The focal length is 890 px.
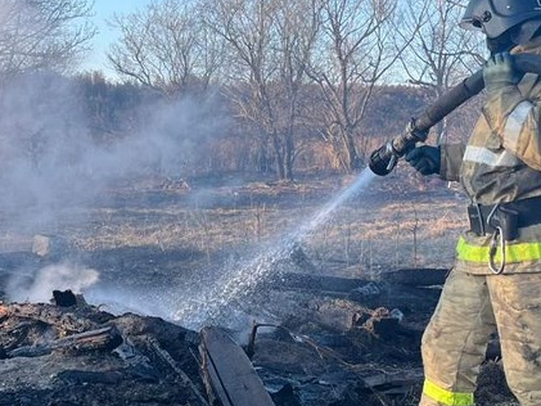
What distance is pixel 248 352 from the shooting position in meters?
6.39

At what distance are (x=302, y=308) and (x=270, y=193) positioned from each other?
875 inches

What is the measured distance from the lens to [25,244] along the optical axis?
57.6ft

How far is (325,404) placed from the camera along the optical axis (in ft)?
17.9

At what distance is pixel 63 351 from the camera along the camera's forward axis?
5.48 metres

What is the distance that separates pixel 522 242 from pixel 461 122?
32884 mm

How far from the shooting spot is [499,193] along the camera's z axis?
3.97 metres

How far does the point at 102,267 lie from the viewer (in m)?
13.8

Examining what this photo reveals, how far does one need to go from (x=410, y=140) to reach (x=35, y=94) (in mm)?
24692

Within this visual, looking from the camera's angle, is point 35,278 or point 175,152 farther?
point 175,152

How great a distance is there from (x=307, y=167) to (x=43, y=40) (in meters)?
16.6

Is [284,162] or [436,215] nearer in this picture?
[436,215]

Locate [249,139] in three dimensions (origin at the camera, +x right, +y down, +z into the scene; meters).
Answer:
(-0.95, -2.78, 39.33)

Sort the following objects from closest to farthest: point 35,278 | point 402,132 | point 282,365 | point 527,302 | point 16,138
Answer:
1. point 527,302
2. point 402,132
3. point 282,365
4. point 35,278
5. point 16,138

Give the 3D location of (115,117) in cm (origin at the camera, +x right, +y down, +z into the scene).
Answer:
(-706, -385, 3999)

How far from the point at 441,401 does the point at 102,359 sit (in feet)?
7.17

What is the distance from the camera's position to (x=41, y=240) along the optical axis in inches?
627

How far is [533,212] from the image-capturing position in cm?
392

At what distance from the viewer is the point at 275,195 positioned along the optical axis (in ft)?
97.6

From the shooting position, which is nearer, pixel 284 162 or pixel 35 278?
pixel 35 278

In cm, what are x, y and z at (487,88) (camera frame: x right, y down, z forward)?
(98, -52, 414)

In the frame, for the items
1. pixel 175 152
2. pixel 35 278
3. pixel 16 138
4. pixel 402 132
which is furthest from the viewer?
pixel 175 152

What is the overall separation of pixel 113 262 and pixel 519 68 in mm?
11007
